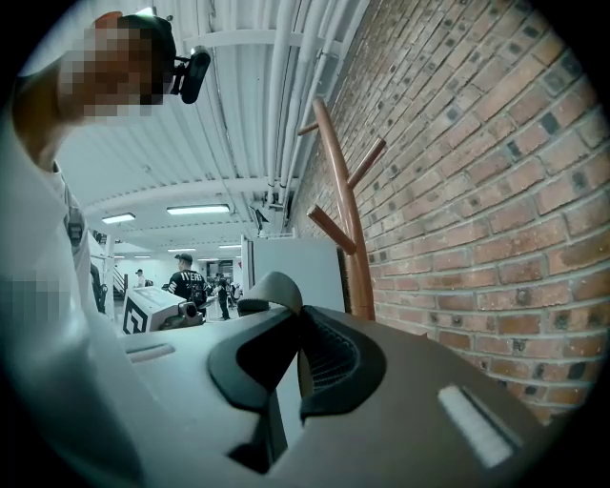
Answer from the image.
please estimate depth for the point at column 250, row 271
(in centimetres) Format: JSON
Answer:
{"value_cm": 69.6}
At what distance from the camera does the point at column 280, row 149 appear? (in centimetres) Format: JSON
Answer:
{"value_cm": 160.3}
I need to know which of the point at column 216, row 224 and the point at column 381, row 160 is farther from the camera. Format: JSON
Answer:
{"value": "point at column 216, row 224"}
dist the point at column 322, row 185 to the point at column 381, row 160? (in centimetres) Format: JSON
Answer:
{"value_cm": 68.7}
